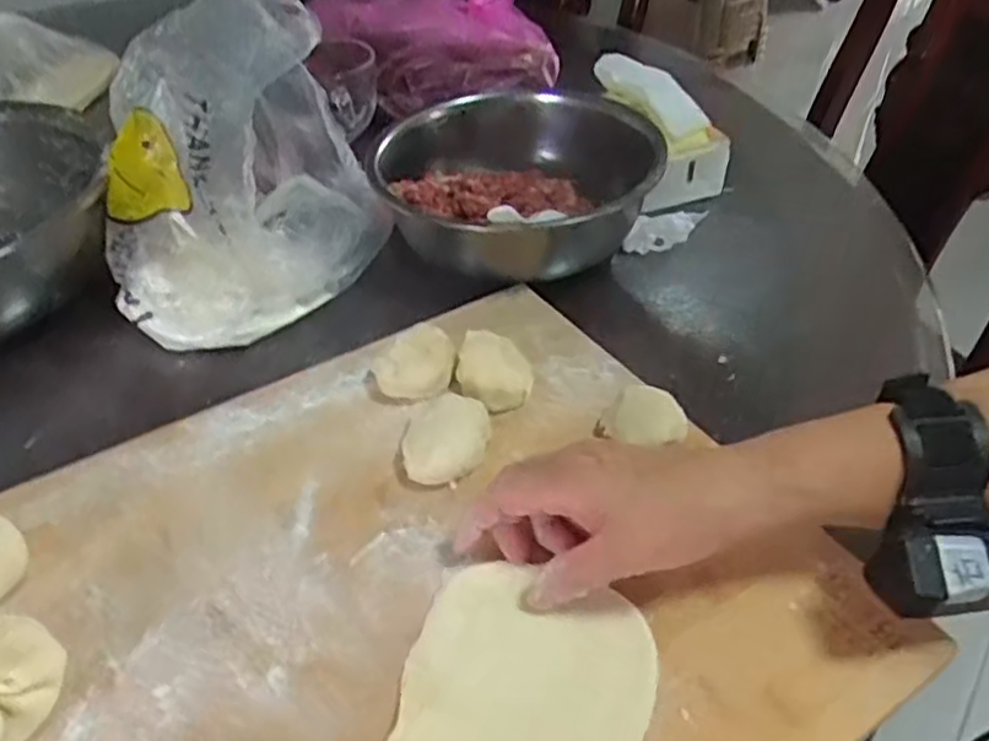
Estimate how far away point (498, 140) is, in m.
0.568
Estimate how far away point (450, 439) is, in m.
0.426
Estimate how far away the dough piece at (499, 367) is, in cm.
47.5
